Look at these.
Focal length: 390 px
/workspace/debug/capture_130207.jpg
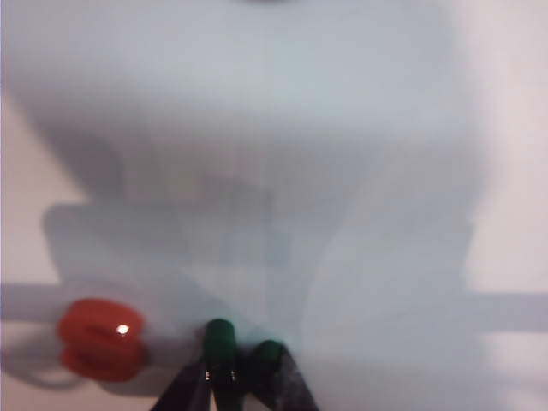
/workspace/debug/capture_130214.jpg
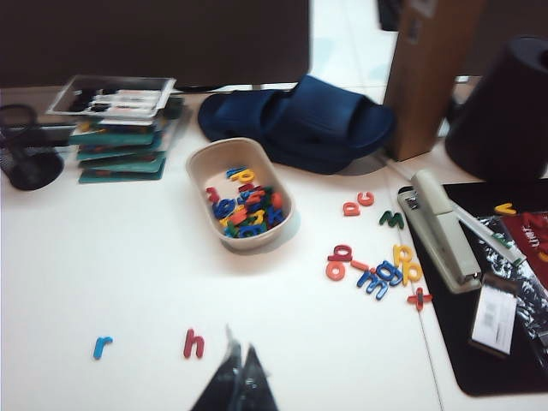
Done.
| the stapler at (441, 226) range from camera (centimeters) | 46.8 |
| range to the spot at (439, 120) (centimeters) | 57.5 |
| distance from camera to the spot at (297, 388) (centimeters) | 40.5 |
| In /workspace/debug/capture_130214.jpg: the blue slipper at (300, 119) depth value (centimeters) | 54.2 |
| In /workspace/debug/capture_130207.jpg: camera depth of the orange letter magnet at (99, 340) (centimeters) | 9.3 |
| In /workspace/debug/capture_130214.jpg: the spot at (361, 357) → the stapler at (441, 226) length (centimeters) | 18.0 |
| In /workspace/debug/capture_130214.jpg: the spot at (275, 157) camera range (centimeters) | 61.0 |
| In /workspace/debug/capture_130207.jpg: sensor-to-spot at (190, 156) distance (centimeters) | 7.3 |
